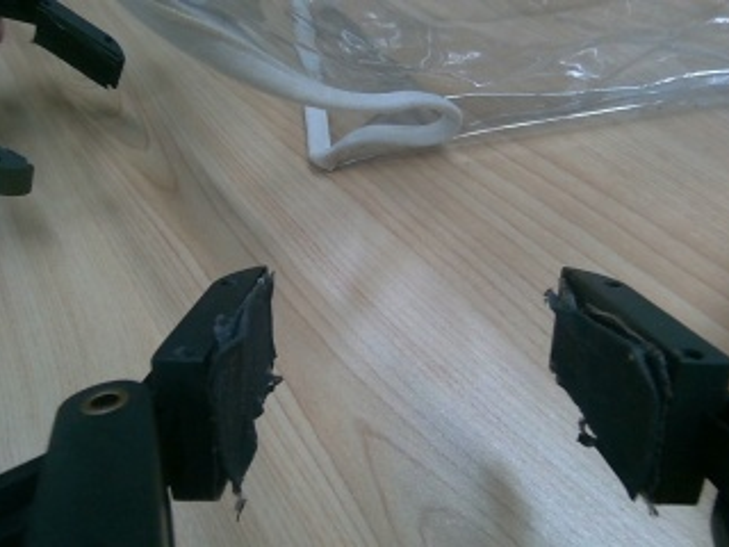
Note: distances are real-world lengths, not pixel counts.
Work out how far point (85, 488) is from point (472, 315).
13 centimetres
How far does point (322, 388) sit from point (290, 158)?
11 centimetres
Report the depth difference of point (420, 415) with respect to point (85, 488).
10 centimetres
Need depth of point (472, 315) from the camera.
17 centimetres
